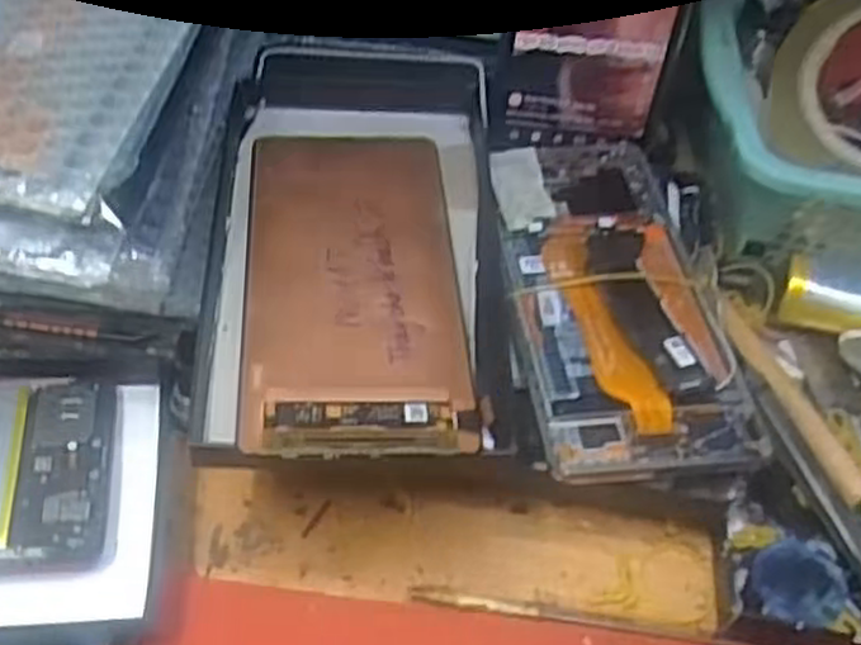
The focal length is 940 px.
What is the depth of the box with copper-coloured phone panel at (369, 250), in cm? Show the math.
Opposite edges: (348, 46), (348, 457)
True span ≈ 15.4 cm
Apparent span = 457 − 46 = 411 px
Depth = focal length × true span / apparent span = 940 × 15.4 / 411 = 35.2 cm
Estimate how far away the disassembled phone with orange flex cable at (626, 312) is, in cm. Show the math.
Opposite edges: (539, 147), (656, 476)
True span ≈ 13.2 cm
Apparent span = √((656 − 539)² + (476 − 147)²) = 349 px
Depth = focal length × true span / apparent span = 940 × 13.2 / 349 = 35.6 cm
